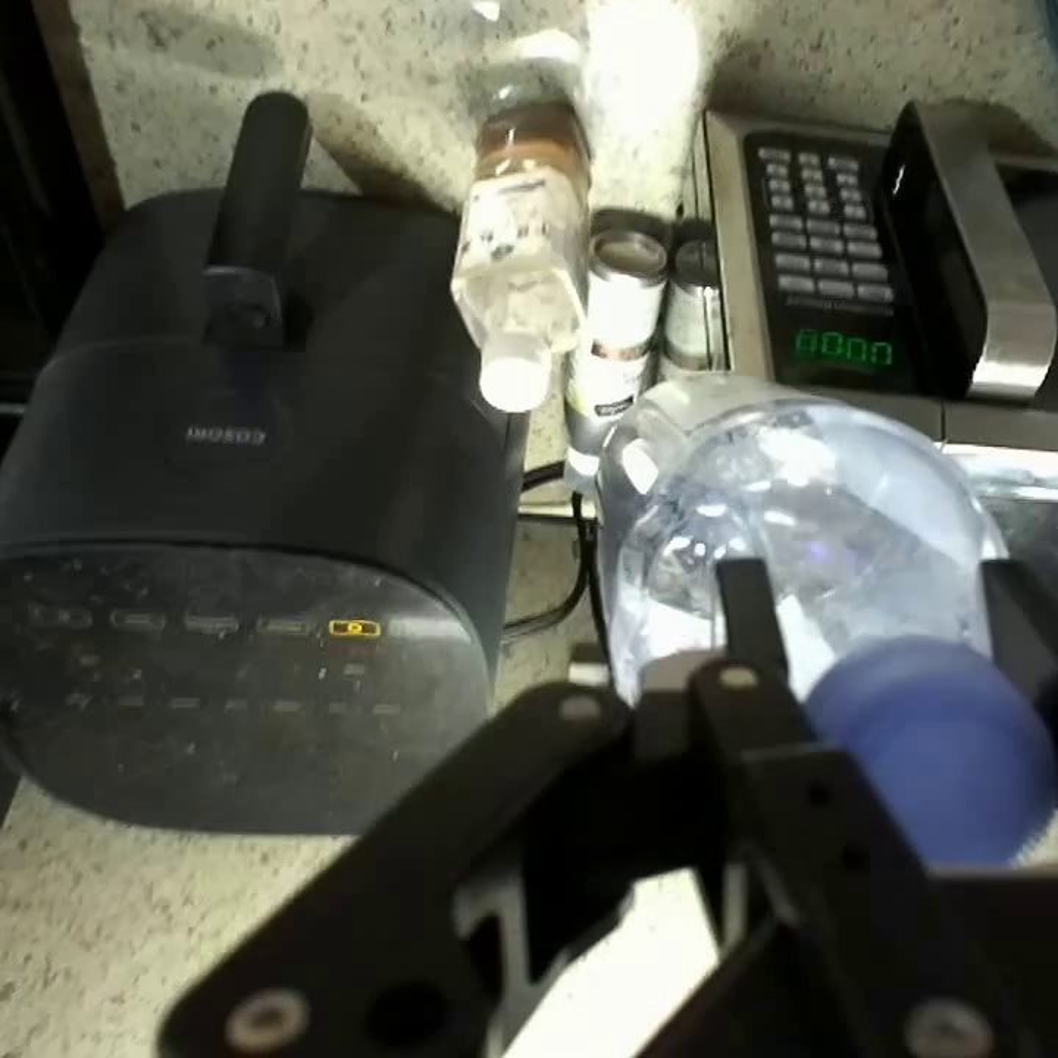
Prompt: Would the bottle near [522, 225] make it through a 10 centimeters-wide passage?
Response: yes

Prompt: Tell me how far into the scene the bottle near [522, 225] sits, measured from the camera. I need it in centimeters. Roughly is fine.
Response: 53

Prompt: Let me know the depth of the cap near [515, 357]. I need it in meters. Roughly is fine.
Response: 0.52

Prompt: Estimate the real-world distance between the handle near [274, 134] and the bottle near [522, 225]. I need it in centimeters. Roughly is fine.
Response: 14

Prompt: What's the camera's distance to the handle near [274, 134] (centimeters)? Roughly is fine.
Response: 55

